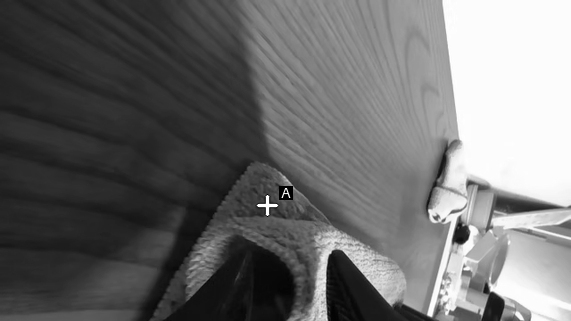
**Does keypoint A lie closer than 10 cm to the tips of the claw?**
yes

